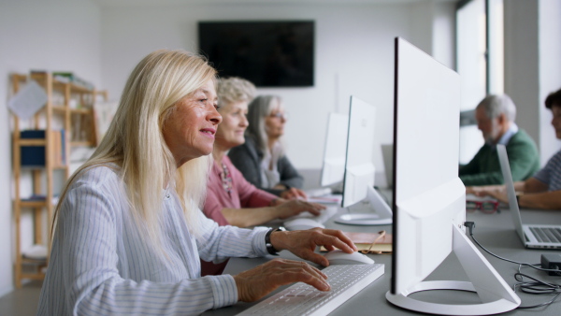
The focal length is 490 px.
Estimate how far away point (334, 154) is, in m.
2.350
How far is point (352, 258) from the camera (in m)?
1.181
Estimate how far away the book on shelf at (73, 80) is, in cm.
408.6
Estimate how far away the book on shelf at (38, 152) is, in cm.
377.1
